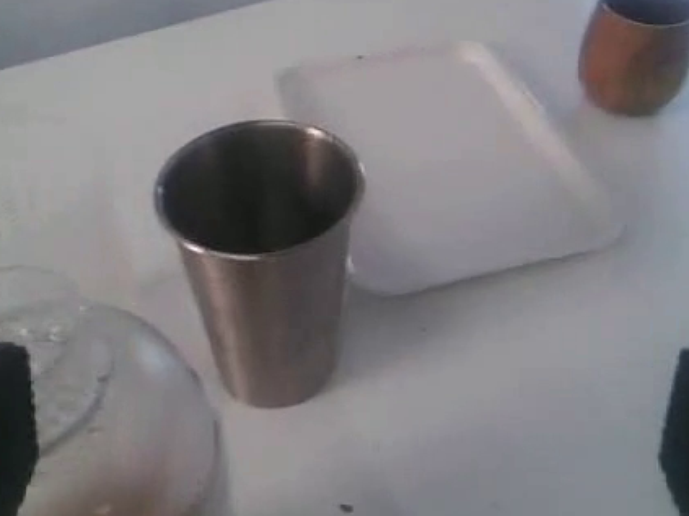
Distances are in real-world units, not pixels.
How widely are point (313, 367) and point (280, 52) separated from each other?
1.101 ft

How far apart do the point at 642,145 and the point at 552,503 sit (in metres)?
0.28

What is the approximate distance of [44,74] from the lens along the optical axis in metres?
0.63

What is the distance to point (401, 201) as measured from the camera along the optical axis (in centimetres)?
51.8

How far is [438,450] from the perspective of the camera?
399mm

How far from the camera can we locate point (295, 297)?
343 mm

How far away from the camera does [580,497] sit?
0.38 metres

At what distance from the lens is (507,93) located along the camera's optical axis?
59.4cm

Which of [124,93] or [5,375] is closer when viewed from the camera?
[5,375]

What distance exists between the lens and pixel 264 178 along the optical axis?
0.39 meters

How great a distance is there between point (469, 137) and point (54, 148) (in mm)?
296

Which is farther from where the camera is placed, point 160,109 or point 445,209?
point 160,109

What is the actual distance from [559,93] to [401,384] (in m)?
0.29

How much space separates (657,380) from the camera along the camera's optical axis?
42.4 centimetres

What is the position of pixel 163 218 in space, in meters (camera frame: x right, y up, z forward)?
(-0.075, 0.016, 0.331)

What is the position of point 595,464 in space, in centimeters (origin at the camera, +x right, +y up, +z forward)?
(11.8, -9.6, 39.2)

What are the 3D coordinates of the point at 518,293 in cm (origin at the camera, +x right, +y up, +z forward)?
(10.0, -2.0, 46.5)

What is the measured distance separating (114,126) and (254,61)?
0.13 metres

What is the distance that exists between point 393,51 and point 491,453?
14.12 inches

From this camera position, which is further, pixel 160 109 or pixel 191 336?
pixel 160 109

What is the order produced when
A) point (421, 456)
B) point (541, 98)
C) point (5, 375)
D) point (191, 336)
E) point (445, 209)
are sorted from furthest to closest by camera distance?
point (541, 98)
point (445, 209)
point (191, 336)
point (421, 456)
point (5, 375)

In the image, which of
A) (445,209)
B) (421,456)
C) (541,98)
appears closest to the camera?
(421,456)

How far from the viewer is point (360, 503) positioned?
15.02 inches
